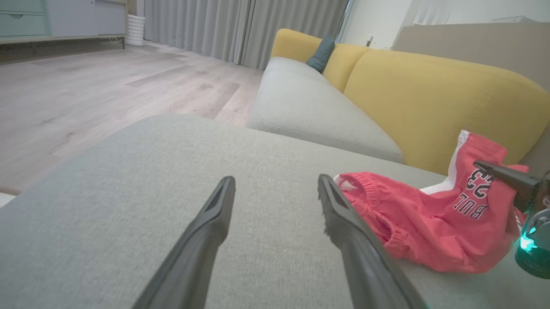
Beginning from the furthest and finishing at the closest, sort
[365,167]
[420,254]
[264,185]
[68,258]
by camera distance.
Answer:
1. [365,167]
2. [264,185]
3. [420,254]
4. [68,258]

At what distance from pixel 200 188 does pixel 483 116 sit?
788 millimetres

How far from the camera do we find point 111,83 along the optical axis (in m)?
1.46

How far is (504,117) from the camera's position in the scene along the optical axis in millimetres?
575

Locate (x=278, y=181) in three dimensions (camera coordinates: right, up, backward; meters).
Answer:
(0.005, -0.026, -0.320)

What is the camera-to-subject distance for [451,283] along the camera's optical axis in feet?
0.78

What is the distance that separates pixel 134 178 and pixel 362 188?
0.967 ft

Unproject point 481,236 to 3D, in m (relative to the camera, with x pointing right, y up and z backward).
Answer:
(0.235, -0.082, -0.227)

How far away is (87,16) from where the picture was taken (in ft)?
5.90

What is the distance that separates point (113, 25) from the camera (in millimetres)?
2140

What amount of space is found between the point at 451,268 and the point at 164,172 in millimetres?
374

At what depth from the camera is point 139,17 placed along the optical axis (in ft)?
8.46

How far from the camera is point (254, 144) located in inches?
16.36

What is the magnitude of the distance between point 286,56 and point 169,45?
206.2cm

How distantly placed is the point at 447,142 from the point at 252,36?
11.374ft

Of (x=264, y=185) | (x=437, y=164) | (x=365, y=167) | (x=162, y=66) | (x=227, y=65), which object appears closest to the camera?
(x=264, y=185)

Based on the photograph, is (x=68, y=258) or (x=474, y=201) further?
(x=474, y=201)

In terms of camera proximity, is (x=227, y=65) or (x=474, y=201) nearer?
(x=474, y=201)

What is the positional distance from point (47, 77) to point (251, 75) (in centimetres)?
211.2

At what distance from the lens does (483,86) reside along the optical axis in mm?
579

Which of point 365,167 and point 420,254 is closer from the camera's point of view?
point 420,254

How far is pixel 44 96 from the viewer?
3.548 feet

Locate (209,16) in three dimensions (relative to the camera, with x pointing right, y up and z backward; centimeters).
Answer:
(-101.0, 228.7, -316.8)
